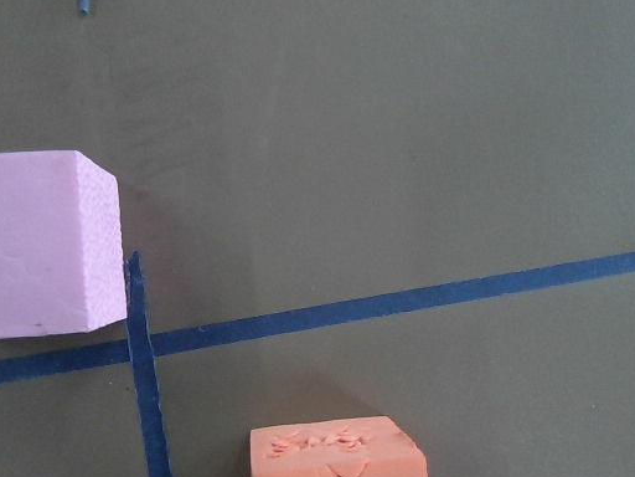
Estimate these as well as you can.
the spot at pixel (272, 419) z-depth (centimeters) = 25.1
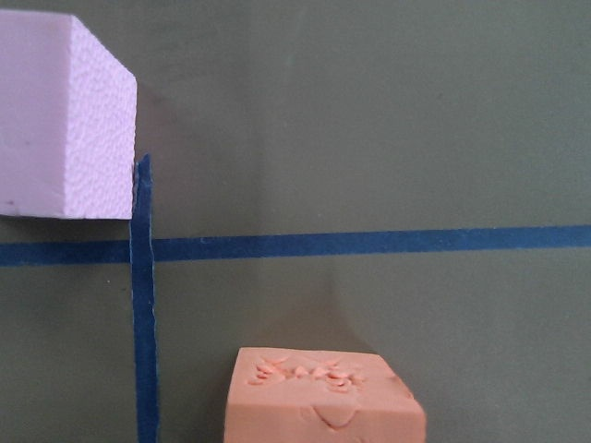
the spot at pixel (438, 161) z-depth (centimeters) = 19.1
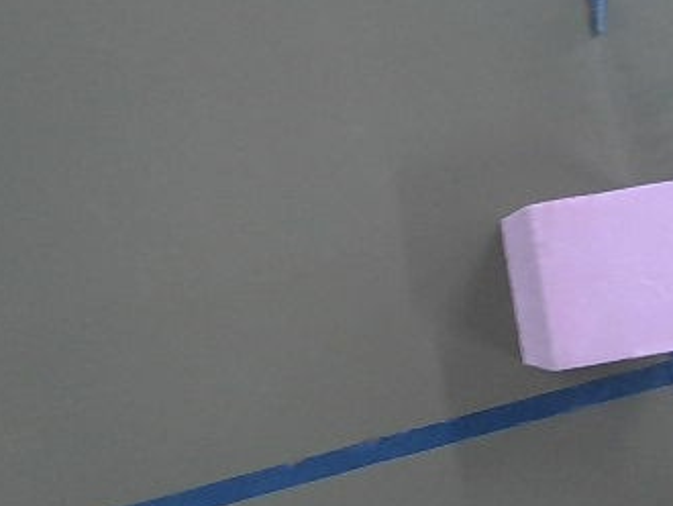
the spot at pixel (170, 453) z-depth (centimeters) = 37.3
